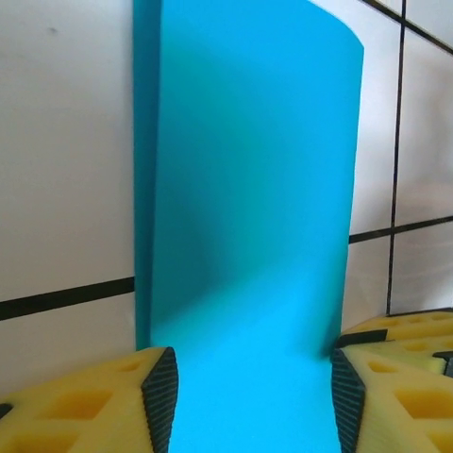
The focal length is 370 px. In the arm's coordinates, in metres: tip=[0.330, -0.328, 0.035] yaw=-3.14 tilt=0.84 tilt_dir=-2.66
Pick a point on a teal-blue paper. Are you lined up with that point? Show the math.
Teal-blue paper: pixel (245, 217)
Spot straight below the gripper: (197, 337)
Error right in the image: about 0.019 m
Error up in the image: about 0.035 m
Image right, in the arm's axes = (cos(yaw), sin(yaw)) = (cos(-3.14), sin(-3.14)) = (-1.000, -0.002)
Image up, in the arm's axes = (-sin(yaw), cos(yaw)) = (0.002, -1.000)
Move = error right * image right + error up * image up = 0.019 * (-1.000, -0.002) + 0.035 * (0.002, -1.000) = (-0.019, -0.035) m
Goal = tip + move = (0.330, -0.328) + (-0.019, -0.035) = (0.311, -0.363) m
Distance to move = sqrt((-0.019)^2 + (-0.035)^2) = 0.040 m
Lined up (within 0.02 m)? 0.040 >= 0.02, so no
